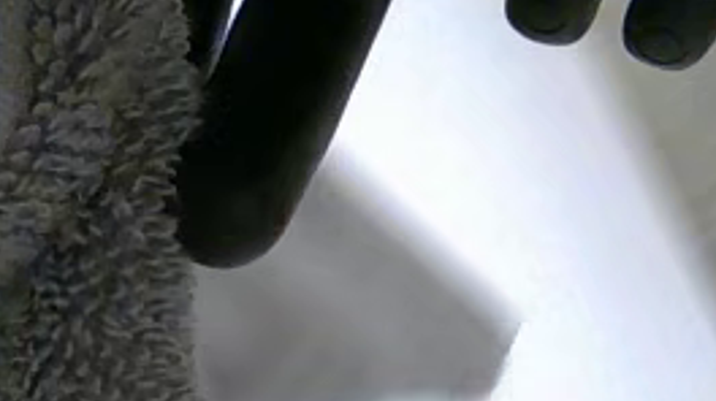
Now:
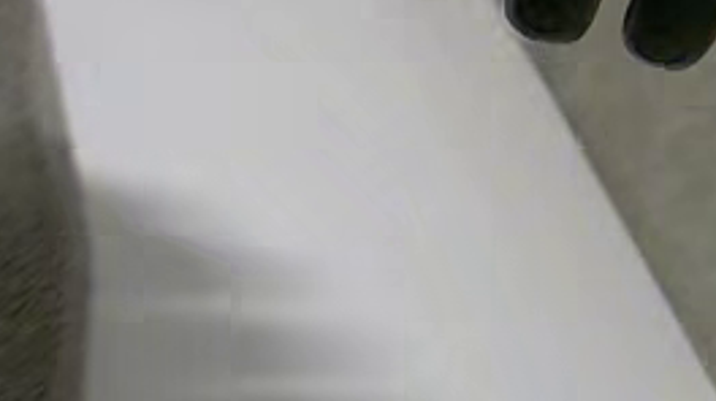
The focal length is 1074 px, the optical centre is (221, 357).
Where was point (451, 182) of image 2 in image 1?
out of view
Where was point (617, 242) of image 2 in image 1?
out of view
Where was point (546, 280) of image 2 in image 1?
out of view
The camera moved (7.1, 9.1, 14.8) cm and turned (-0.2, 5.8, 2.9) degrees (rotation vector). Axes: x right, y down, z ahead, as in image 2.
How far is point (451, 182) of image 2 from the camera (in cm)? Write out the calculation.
In image 1: out of view, so can't triangulate
Estimated depth: about 41.3 cm
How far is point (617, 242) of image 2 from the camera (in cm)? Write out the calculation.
In image 1: out of view, so can't triangulate
Estimated depth: about 52.7 cm
